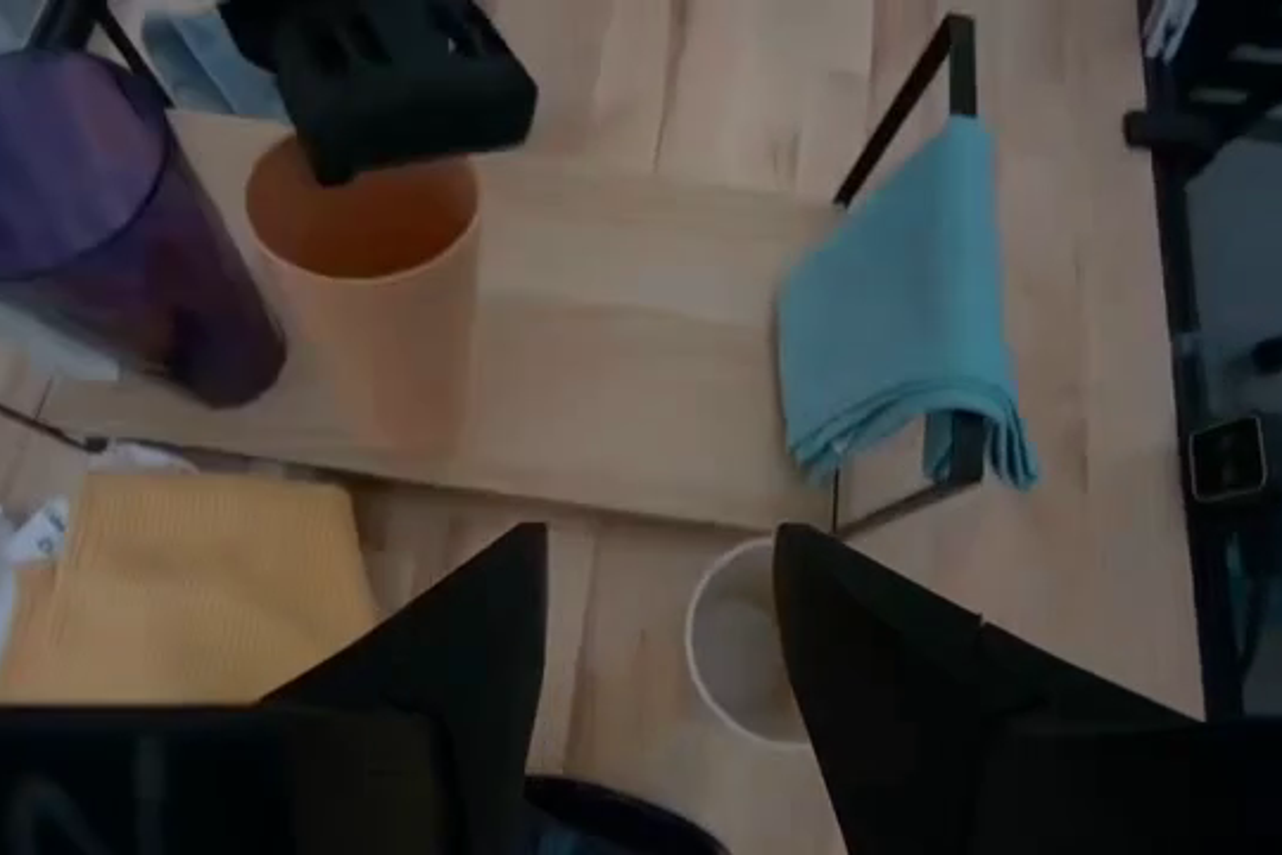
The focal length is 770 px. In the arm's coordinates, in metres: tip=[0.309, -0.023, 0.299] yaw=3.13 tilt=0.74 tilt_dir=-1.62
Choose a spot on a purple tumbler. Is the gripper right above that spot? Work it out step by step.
Purple tumbler: at (67, 226)
Where the gripper would land: (604, 701)
Offset right in the picture: about -0.218 m
Offset up in the picture: about 0.165 m
Picture right, in the arm's axes = (cos(yaw), sin(yaw)) = (cos(3.13), sin(3.13)) = (-1.000, 0.012)
Picture up, in the arm's axes = (-sin(yaw), cos(yaw)) = (-0.012, -1.000)
Move = offset right * picture right + offset up * picture up = -0.218 * (-1.000, 0.012) + 0.165 * (-0.012, -1.000) = (0.216, -0.168) m
New position = tip + move = (0.309, -0.023) + (0.216, -0.168) = (0.525, -0.191) m
Length of the move = sqrt(0.216^2 + (-0.168)^2) = 0.274 m
Lined up (within 0.02 m)? 0.274 >= 0.02, so no
